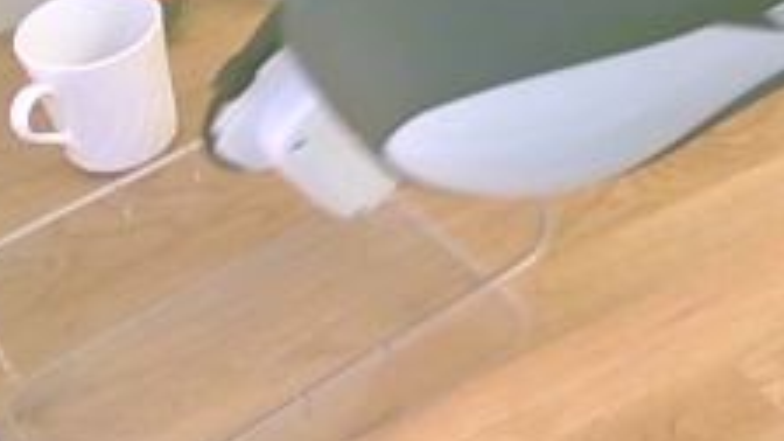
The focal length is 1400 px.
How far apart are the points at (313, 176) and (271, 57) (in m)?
0.052
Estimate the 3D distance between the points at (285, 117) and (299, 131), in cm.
1.0
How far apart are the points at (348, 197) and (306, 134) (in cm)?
4.7
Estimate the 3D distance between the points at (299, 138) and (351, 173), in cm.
3.8
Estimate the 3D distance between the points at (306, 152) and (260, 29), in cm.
5.1
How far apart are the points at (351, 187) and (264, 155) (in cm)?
5.0
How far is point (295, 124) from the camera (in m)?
0.476
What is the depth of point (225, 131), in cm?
47.8
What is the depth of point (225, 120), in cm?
47.5
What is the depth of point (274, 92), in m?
0.474
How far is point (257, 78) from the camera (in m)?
0.473
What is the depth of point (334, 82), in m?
0.296
